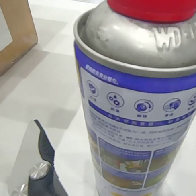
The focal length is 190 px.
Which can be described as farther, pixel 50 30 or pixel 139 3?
pixel 50 30

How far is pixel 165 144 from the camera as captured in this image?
0.284 feet

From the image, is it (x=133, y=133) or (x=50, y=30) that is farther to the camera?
(x=50, y=30)

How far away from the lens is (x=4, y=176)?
0.21 m

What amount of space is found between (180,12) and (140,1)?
0.54 inches

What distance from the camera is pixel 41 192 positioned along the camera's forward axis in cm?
8.1

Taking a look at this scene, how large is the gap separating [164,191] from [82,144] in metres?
0.10

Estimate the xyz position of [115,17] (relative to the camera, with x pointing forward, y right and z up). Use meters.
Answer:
(0.070, 0.006, 0.028)

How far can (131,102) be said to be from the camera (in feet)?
0.23

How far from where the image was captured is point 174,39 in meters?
0.06

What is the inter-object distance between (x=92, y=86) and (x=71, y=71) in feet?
0.85

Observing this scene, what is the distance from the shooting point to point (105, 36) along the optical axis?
6.9cm

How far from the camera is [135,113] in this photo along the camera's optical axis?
0.241 ft

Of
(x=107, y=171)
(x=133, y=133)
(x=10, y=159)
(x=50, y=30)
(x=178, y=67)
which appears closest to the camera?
(x=178, y=67)

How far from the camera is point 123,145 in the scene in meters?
0.09

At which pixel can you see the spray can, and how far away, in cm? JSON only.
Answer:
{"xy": [146, 86], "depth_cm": 6.4}

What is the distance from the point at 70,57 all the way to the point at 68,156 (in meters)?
0.20

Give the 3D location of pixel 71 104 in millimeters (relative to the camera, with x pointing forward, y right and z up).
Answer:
(276, -34, -8)
